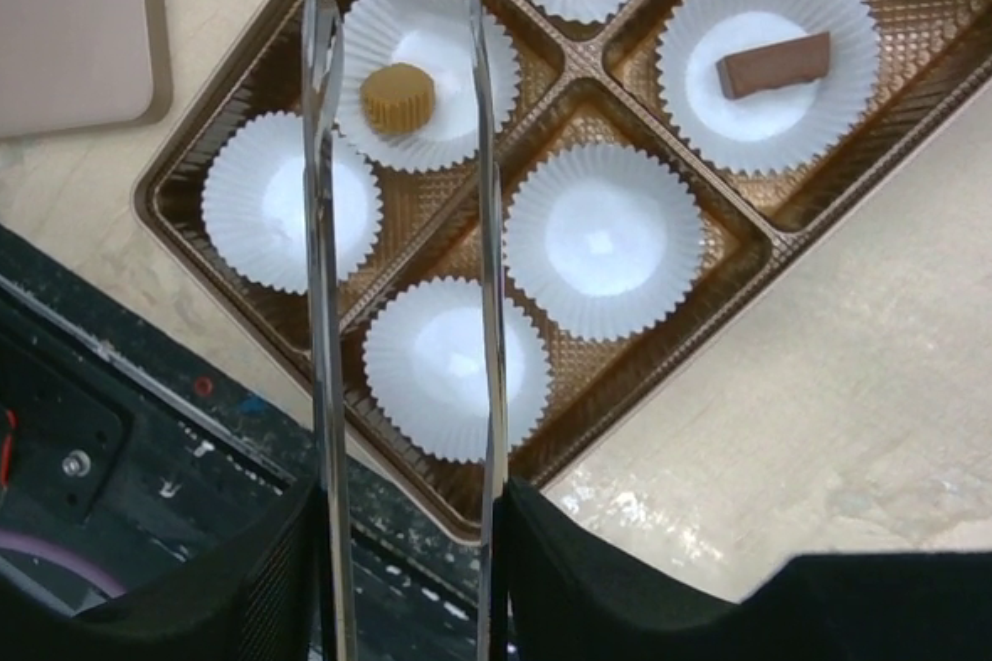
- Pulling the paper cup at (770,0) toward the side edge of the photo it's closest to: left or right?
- Right
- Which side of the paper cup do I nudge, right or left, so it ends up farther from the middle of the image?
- Left
